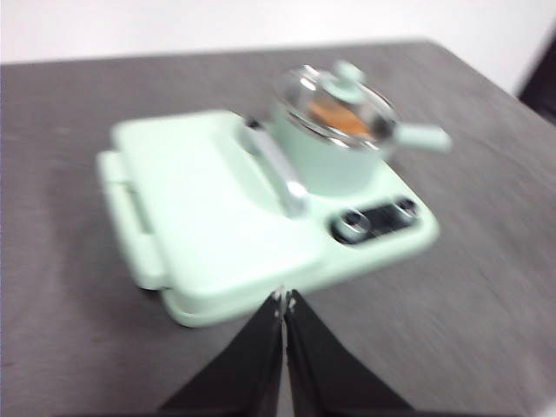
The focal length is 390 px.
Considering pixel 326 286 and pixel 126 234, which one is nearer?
pixel 126 234

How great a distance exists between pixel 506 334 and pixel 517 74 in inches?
53.38

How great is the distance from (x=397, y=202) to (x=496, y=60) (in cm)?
116.0

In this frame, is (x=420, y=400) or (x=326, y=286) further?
(x=326, y=286)

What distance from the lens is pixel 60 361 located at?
36.1 centimetres

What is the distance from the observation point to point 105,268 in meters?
0.432

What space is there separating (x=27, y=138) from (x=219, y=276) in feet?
1.246

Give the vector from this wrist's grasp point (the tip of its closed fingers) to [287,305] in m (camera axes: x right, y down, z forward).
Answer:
(0.000, -0.003, -0.012)

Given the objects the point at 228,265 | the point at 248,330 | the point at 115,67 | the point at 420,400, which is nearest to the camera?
the point at 248,330

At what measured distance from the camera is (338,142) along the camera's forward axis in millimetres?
435

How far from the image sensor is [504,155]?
75.8cm

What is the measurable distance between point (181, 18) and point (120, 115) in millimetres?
250

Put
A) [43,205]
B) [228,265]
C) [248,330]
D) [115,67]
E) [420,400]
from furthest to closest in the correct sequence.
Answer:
[115,67] → [43,205] → [420,400] → [228,265] → [248,330]

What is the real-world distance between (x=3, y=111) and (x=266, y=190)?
42.1 centimetres

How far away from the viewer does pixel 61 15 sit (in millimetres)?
633

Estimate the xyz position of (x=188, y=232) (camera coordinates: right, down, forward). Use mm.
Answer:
(-92, 22, 378)

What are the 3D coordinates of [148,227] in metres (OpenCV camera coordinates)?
(-0.133, 0.018, 0.385)

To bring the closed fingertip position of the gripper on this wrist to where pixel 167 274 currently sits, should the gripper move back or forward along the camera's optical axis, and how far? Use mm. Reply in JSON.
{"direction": "forward", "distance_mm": 231}

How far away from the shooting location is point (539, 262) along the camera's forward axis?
0.576 m

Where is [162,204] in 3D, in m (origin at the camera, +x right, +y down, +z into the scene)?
(-0.122, -0.004, 0.394)

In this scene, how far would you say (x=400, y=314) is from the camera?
1.537 ft

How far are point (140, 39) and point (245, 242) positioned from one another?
1.756ft

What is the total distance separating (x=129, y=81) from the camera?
2.216 feet

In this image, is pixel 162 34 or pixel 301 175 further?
pixel 162 34

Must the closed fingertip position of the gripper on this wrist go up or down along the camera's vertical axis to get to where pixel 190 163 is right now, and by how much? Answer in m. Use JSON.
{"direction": "up", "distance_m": 0.080}

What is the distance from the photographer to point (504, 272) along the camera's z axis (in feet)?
1.802

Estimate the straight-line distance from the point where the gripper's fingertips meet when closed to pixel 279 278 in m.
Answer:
0.254
